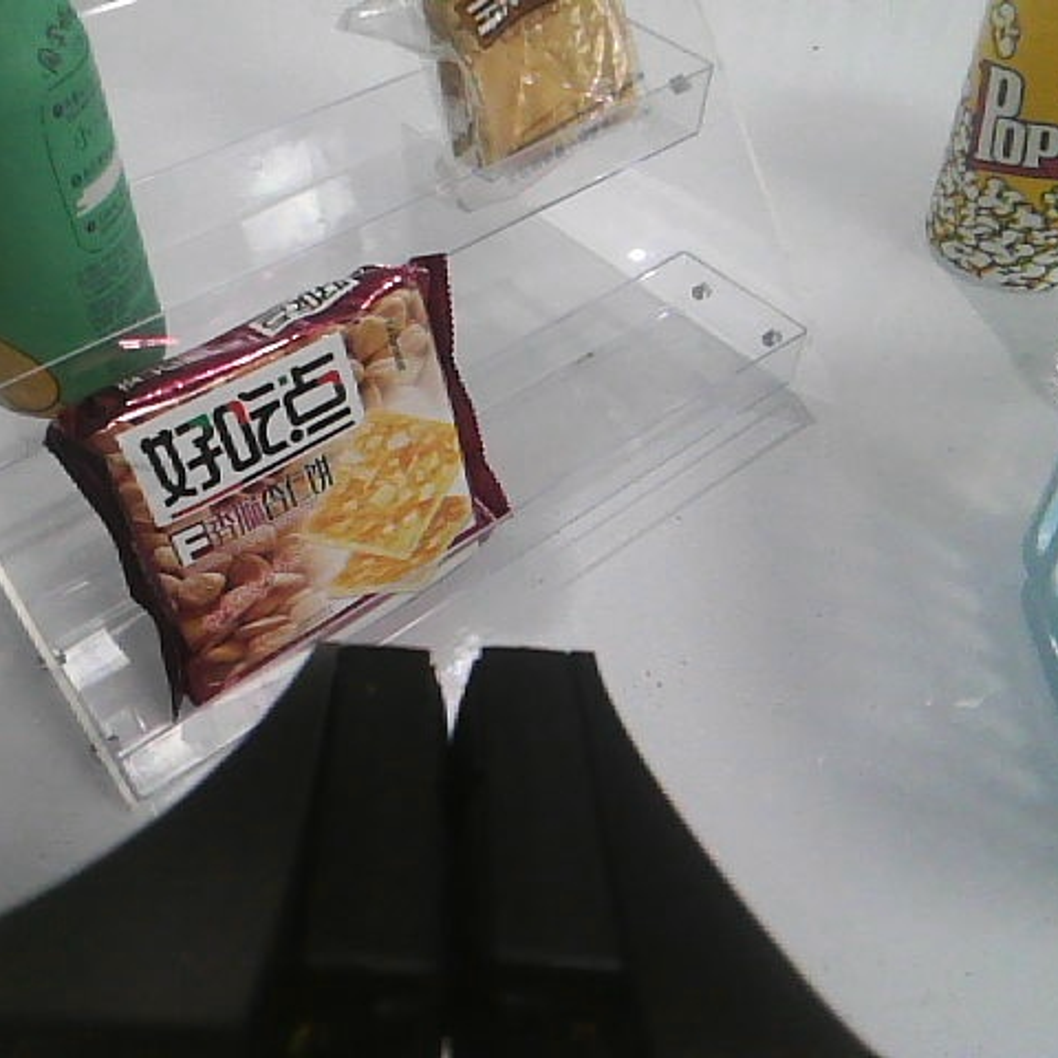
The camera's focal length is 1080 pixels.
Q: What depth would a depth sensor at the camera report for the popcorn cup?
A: About 49.4 centimetres.
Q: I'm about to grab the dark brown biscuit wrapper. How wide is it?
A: Something like 13.8 centimetres.
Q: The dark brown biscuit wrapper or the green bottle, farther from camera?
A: The dark brown biscuit wrapper is farther.
